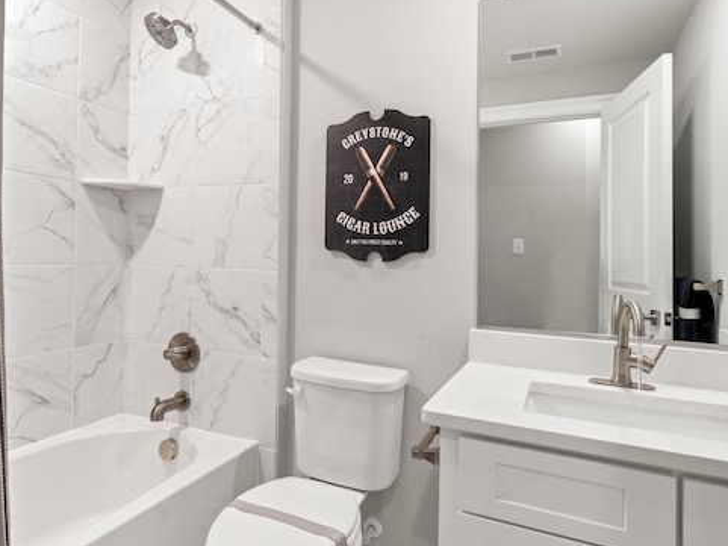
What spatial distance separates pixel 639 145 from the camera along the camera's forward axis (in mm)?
1427

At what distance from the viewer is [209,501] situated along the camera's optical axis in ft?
5.45

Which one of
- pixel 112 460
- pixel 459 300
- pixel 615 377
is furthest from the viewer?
pixel 112 460

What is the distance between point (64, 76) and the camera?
6.21ft

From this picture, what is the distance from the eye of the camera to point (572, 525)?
0.97 metres

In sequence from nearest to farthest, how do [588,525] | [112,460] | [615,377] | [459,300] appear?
[588,525] → [615,377] → [459,300] → [112,460]

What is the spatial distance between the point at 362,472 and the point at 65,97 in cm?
183

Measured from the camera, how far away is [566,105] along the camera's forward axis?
152cm

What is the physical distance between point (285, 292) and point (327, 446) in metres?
0.60

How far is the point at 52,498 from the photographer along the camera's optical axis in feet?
5.90

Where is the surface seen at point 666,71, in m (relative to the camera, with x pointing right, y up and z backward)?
(0.86, 0.57, -1.38)

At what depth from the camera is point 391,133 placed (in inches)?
67.2

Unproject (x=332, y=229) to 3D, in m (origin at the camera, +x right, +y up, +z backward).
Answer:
(-0.12, 0.17, -1.81)

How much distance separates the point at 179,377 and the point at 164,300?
34cm

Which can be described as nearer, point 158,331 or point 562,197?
point 562,197

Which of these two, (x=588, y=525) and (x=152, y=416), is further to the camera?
(x=152, y=416)

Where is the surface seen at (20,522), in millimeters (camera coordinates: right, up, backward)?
(-1224, -888, -1710)

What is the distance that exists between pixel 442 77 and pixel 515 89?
0.25 m

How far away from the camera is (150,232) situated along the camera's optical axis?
2120 mm

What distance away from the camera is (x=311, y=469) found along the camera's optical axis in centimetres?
167

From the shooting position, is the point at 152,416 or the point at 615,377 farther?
the point at 152,416

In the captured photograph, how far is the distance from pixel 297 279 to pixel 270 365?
0.35 meters

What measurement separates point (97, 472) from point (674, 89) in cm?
241
